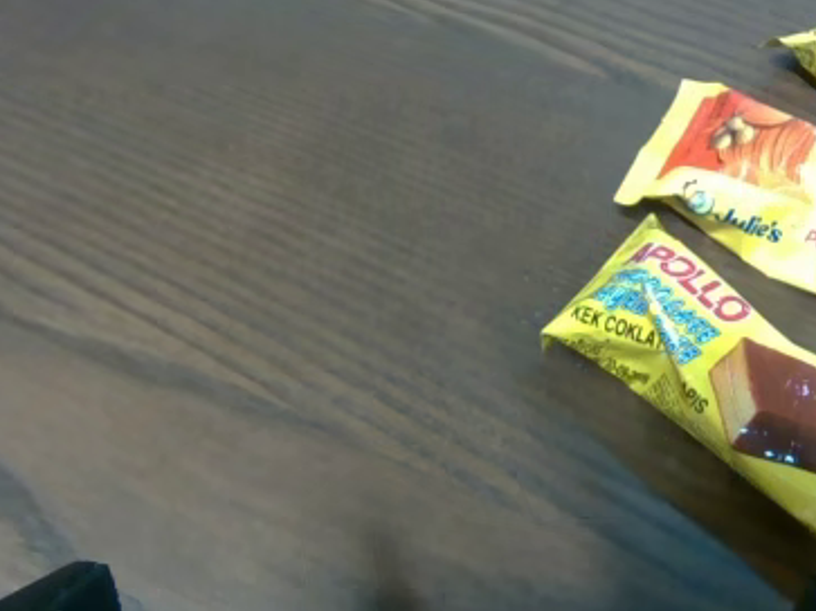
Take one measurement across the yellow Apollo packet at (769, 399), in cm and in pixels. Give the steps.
True size: about 3.4 cm
Endpoints: (725, 459), (806, 351)
Apparent size = sqrt((806 - 725)^2 + (459 - 351)^2) = 135 px
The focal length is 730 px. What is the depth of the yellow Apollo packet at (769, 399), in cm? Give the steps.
Depth = focal length * true size / apparent size = 730 * 3.4 / 135 = 18.4 cm
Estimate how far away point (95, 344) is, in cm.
21.9
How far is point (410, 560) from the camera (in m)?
0.187
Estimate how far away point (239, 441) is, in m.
0.204
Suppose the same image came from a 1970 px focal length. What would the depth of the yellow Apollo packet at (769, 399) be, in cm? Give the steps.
Depth = focal length * true size / apparent size = 1970 * 3.4 / 135 = 49.6 cm
